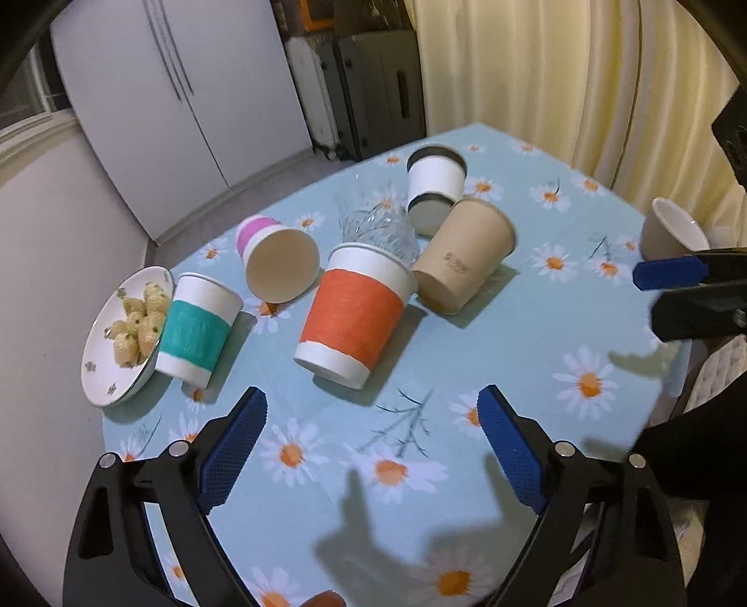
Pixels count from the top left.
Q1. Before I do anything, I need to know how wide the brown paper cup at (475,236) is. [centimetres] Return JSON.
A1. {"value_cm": 5.5}

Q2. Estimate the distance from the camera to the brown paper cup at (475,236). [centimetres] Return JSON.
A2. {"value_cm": 21.5}

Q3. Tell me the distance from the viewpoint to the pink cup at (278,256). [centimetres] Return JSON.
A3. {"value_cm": 24.7}

